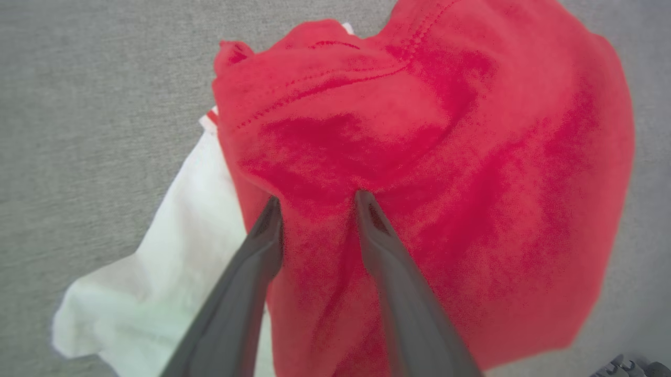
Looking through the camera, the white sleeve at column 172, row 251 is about 4.5 inches away.
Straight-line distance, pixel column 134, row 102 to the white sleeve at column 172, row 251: 3.0 inches.
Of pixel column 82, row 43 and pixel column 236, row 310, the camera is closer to pixel column 236, row 310.
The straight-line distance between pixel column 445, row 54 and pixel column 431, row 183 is 3.0 inches.
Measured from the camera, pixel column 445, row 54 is 5.8 inches away.
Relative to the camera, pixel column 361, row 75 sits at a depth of 5.1 inches.
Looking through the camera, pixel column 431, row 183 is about 5.3 inches away.
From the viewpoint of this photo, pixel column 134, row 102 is 4.8 inches away.
